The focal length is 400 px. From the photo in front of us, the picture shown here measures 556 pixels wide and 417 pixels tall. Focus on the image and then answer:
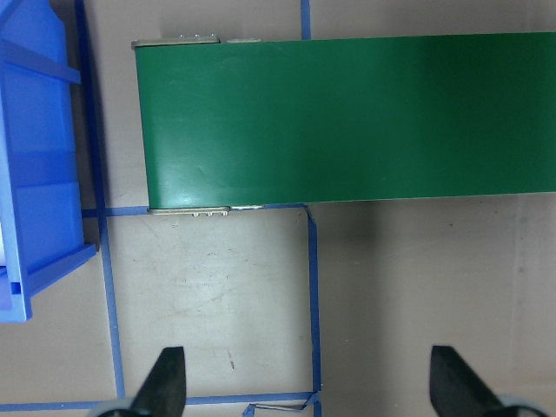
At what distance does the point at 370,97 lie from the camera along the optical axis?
1.241 ft

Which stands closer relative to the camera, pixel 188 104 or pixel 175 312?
pixel 188 104

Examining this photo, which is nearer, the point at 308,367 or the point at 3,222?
the point at 3,222

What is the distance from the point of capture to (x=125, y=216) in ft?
1.510

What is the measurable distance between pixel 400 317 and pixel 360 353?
6.4cm

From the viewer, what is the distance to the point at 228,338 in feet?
1.586

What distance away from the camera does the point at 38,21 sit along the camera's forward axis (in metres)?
0.372

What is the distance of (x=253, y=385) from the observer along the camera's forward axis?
19.39 inches

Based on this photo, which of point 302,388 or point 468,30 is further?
point 302,388

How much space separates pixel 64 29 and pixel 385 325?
0.488 metres

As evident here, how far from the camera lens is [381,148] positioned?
0.384 m

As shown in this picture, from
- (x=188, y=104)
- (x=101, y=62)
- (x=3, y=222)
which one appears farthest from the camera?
(x=101, y=62)

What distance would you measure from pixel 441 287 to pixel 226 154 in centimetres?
29.8

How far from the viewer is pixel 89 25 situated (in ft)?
1.411

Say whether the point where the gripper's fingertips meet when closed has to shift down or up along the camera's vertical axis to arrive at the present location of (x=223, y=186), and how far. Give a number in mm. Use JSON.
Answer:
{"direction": "up", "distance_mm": 80}

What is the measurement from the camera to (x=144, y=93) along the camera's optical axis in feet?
1.231

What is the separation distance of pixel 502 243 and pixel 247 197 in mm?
308

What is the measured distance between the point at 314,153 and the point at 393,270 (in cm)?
18.5

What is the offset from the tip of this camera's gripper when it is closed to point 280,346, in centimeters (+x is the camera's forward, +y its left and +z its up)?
(32.5, 1.3, -10.7)

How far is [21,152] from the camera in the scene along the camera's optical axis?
13.55 inches

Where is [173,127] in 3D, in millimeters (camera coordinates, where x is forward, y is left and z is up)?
(380, 101, 78)

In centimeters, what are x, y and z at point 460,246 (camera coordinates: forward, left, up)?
(47.1, -21.0, -4.2)

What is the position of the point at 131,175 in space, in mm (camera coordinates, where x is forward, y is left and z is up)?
(454, 167, 40)

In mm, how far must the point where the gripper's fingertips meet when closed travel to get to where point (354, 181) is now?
250

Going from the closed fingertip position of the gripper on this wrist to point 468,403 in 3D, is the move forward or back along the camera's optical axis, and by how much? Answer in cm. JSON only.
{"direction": "back", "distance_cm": 4.4}

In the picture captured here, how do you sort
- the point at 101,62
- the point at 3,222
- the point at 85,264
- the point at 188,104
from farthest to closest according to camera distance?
the point at 85,264 → the point at 101,62 → the point at 188,104 → the point at 3,222

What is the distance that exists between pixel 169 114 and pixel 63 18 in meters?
0.179
